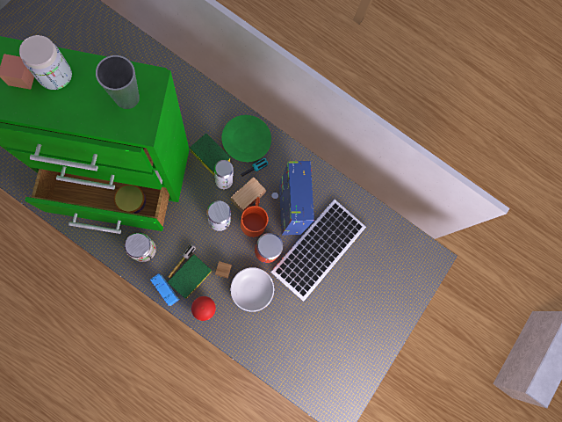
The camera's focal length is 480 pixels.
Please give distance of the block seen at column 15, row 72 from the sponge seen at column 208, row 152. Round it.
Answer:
About 0.6 m apart.
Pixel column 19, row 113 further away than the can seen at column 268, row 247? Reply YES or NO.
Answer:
NO
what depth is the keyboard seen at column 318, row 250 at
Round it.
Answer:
1.4 m from the camera.
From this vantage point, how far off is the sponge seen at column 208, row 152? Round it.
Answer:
I'd estimate 1.4 m.
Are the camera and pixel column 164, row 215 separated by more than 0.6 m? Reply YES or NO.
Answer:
YES
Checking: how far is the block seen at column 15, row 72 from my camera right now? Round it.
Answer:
Around 0.9 m.
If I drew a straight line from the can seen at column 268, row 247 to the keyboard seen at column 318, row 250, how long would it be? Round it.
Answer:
It's about 0.2 m.
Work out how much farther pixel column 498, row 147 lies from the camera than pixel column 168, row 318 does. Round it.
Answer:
Roughly 0.4 m farther from the camera.
